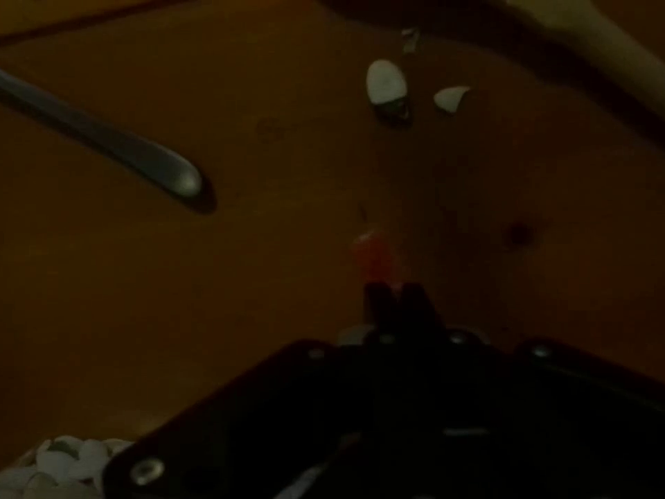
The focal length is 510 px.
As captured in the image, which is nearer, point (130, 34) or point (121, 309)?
point (130, 34)

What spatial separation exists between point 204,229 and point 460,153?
0.101 metres

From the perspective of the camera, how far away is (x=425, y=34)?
0.176m

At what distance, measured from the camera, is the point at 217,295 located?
0.206 meters

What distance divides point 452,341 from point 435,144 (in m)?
0.084

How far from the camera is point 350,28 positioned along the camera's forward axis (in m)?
0.177

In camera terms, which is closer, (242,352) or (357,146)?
(357,146)

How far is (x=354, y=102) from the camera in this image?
0.183 m

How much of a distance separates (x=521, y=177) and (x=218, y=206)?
11.3 centimetres

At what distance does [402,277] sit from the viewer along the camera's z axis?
0.200 meters

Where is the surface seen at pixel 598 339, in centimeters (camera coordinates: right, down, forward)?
(10.3, 3.5, 20.3)

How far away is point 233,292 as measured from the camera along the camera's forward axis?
0.675ft

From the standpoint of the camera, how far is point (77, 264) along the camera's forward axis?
205mm

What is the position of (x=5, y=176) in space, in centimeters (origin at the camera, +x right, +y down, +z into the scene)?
(-13.0, -2.9, 19.6)

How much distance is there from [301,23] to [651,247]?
0.150 metres

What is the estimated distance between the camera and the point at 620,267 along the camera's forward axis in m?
0.195

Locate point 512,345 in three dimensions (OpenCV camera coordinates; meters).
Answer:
(0.071, 0.038, 0.205)

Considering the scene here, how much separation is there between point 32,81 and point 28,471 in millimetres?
160

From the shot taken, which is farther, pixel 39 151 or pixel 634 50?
pixel 39 151

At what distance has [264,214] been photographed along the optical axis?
0.644 feet

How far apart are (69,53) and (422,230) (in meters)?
0.146
